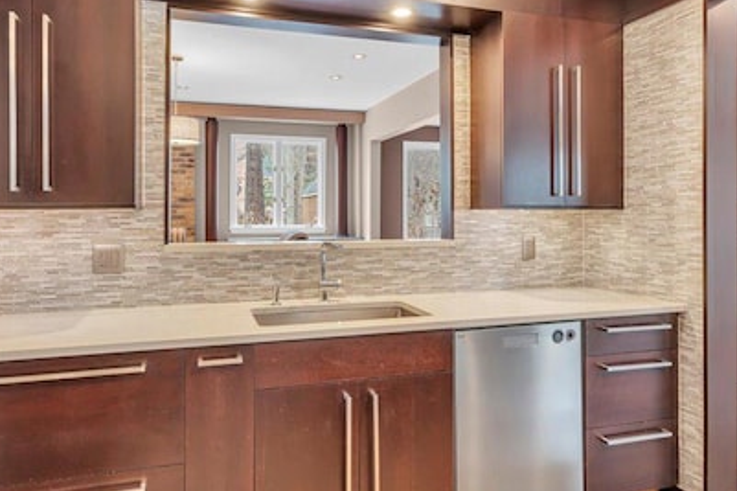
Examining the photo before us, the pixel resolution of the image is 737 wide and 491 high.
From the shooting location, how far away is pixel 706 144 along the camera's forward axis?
2270 millimetres

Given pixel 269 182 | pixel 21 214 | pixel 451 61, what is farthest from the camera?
pixel 269 182

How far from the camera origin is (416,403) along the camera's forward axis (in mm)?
2093

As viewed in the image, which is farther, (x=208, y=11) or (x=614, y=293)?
(x=614, y=293)

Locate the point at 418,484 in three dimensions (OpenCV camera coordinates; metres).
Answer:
(0.18, 0.86, 2.12)

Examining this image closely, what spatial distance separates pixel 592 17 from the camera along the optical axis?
2.57m

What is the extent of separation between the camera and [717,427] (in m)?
2.38

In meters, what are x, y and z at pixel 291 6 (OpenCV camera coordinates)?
(-0.33, -1.03, 2.36)

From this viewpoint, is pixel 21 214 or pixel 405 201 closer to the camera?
pixel 21 214

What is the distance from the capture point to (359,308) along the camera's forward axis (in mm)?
2532

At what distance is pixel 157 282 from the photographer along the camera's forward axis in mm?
2334

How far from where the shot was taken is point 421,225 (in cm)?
739

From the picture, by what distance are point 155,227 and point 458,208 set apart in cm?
141

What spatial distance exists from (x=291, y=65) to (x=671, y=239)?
3.42 meters

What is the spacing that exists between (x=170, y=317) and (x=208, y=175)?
5.05 m

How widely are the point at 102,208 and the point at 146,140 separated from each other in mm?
392

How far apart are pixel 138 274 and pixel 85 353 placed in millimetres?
635

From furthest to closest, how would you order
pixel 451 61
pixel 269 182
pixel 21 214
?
pixel 269 182, pixel 451 61, pixel 21 214

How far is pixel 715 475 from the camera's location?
2.39m

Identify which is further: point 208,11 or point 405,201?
point 405,201

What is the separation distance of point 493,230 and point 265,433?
1.52 metres

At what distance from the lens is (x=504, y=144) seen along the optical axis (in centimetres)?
247

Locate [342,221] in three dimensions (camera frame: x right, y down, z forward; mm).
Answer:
(-345, -327, 7433)
